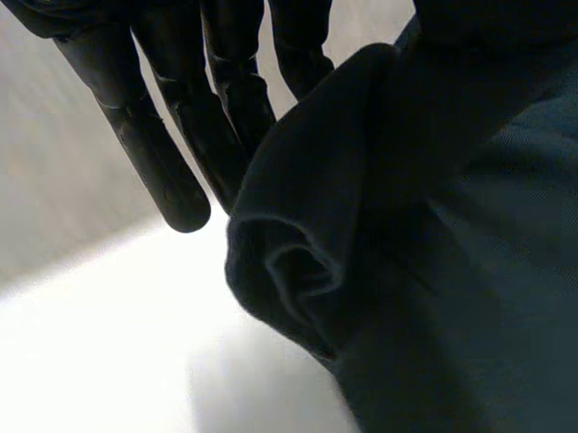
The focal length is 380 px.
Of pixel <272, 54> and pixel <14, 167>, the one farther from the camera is pixel <272, 54>.
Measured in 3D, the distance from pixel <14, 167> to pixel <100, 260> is 16.9 cm.
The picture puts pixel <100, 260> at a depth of 54.0 cm.
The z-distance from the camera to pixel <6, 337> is 43.7 cm.
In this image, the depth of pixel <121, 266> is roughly 50.7 cm.
